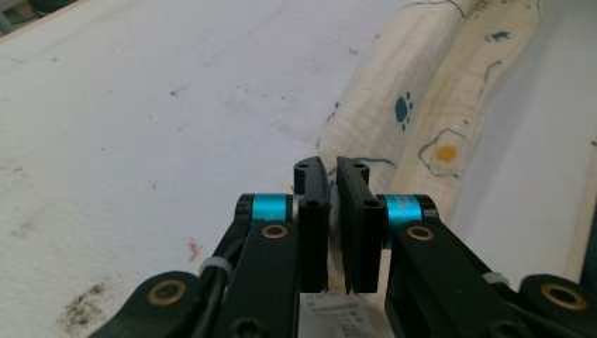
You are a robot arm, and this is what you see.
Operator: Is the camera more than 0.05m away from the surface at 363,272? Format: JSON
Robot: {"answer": true}
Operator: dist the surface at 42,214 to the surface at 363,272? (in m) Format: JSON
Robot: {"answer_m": 0.198}
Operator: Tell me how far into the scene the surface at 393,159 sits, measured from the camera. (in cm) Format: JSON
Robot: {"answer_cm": 14.3}
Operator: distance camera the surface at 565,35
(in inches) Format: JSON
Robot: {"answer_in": 9.1}
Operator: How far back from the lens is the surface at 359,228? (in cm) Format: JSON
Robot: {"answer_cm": 7.8}
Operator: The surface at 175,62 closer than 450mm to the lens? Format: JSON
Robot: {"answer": true}
